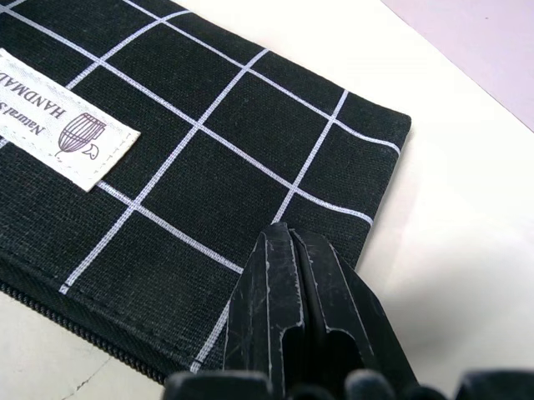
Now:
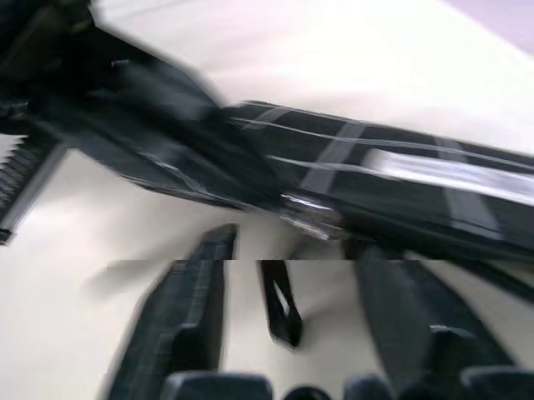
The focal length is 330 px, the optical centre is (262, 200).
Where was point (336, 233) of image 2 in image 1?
moved
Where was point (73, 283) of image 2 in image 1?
out of view
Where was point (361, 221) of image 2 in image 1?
moved
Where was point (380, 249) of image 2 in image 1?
on the gripper
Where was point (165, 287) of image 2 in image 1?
on the gripper
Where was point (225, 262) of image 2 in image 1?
on the gripper
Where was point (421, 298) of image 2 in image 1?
on the gripper
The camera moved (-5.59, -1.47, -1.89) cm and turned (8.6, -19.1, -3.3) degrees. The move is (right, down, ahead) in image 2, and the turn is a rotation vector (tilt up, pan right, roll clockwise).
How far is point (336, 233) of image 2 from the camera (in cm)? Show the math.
In image 1: it moved, so can't triangulate
Depth ≈ 9.0 cm
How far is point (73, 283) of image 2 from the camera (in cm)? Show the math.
In image 1: out of view, so can't triangulate
Depth ≈ 14.6 cm
